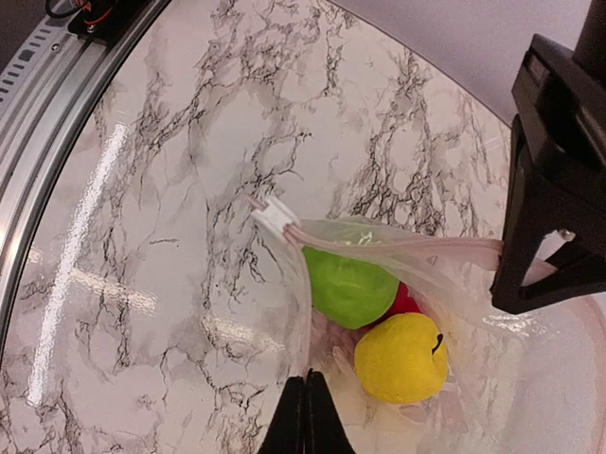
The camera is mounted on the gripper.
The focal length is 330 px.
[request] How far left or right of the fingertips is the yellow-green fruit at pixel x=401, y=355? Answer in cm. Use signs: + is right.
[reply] 7.5
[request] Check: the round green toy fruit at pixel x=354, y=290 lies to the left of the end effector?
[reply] nope
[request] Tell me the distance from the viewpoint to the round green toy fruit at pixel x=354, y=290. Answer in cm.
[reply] 21.5
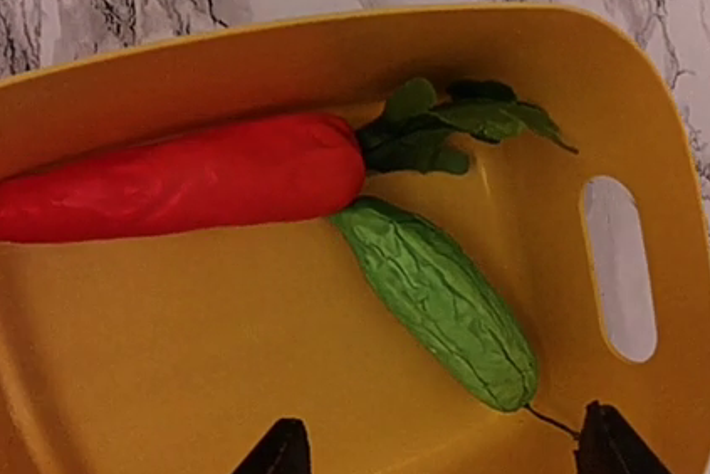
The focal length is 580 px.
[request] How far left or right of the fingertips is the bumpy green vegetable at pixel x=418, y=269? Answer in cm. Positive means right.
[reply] -0.6
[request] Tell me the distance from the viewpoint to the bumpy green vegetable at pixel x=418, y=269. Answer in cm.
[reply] 22.9
